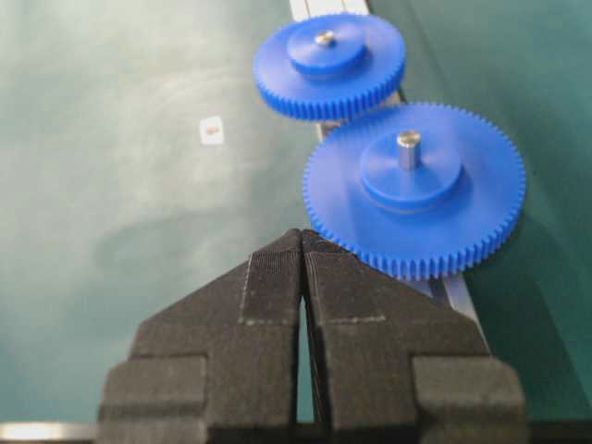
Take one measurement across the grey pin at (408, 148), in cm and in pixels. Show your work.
Actual size ≈ 2.1 cm
Endpoints: (408, 130), (408, 170)
Apparent size = 170 - 130 = 40 px
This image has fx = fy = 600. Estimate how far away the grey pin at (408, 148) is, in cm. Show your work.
Depth = focal length × actual size / apparent size = 600 × 2.1 / 40 = 31.5 cm
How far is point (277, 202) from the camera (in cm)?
40.4
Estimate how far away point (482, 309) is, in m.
0.329
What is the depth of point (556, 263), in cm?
33.9
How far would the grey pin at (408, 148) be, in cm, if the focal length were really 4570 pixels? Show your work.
Depth = focal length × actual size / apparent size = 4570 × 2.1 / 40 = 239.9 cm
